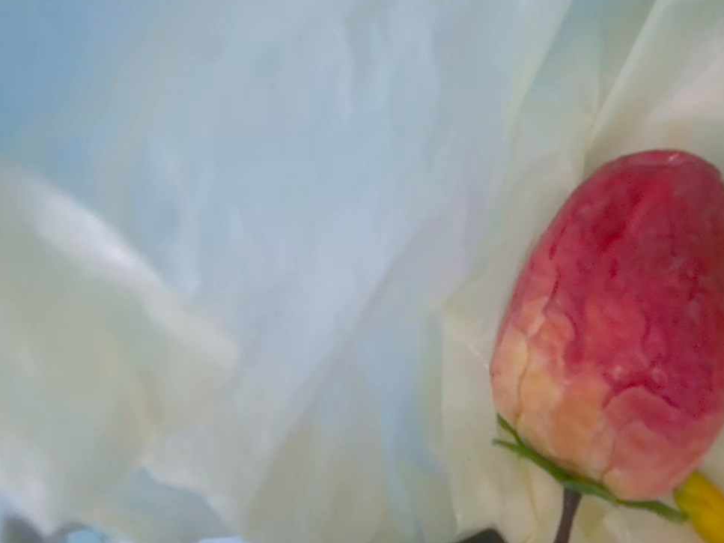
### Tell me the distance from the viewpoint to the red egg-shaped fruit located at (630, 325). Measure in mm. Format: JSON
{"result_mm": 76}

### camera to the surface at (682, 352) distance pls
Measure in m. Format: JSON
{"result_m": 0.074}

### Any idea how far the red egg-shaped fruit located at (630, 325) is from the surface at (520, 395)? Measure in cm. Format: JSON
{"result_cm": 2.3}

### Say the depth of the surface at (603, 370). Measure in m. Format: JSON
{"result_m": 0.078}

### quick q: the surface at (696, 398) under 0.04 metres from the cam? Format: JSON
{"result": false}

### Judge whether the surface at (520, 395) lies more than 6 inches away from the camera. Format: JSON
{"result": false}

